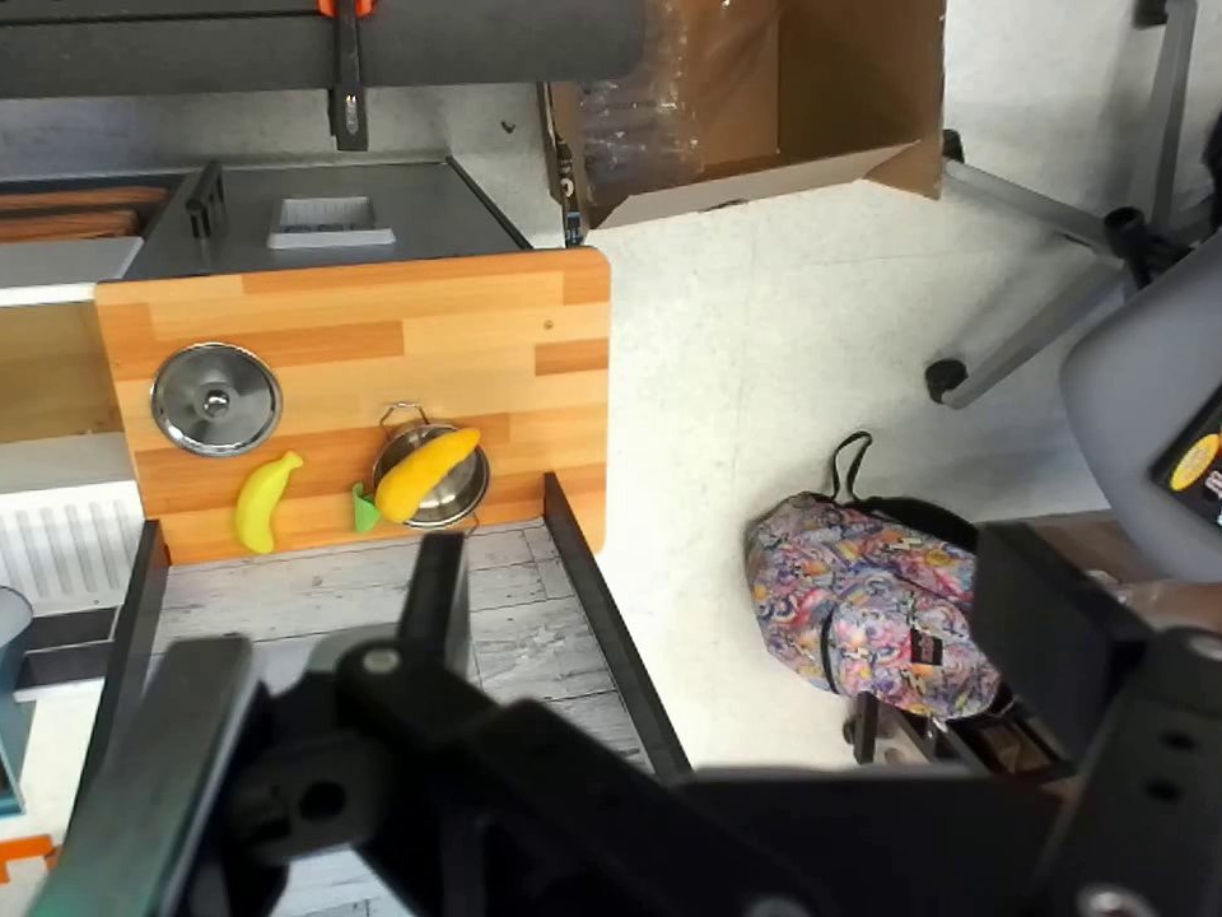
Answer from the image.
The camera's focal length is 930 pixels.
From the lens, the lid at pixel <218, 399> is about 0.714 meters away.
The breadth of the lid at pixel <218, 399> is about 0.094 meters.
